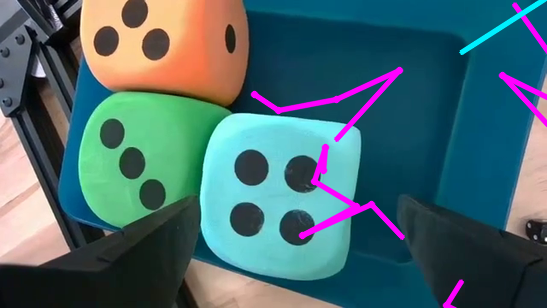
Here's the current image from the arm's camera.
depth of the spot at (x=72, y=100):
24.5cm
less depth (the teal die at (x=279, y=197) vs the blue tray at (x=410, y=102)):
The teal die
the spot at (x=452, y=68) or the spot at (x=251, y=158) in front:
The spot at (x=251, y=158)
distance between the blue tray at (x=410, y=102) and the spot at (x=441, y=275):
14.1cm
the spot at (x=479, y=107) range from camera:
16.1cm
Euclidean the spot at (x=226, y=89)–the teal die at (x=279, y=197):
8.4cm
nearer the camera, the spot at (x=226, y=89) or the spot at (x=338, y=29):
The spot at (x=226, y=89)
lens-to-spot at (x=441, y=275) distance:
8.3cm
